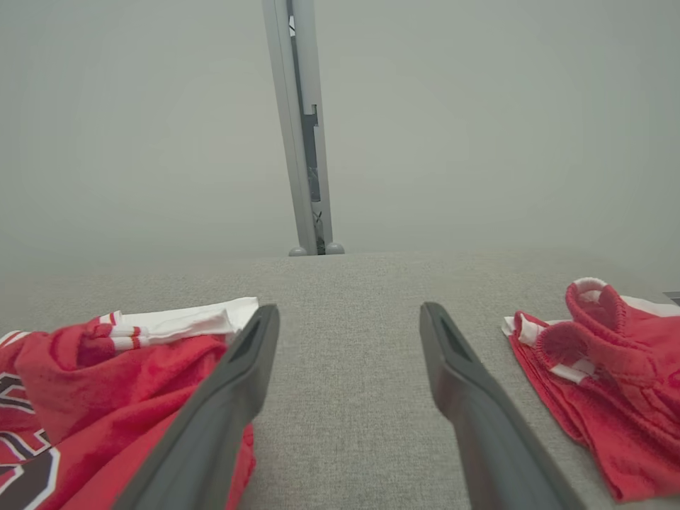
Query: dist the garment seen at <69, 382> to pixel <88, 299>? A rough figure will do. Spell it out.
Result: twenty-four centimetres
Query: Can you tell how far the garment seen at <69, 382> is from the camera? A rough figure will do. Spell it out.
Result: fifteen centimetres
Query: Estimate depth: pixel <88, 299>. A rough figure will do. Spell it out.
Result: thirty-six centimetres
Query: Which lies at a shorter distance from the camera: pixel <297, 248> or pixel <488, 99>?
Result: pixel <488, 99>
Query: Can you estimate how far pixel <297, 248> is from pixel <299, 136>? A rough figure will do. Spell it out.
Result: twenty-two centimetres
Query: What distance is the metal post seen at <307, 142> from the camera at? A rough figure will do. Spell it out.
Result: sixty-five centimetres
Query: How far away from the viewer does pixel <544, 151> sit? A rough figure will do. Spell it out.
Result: sixty-five centimetres
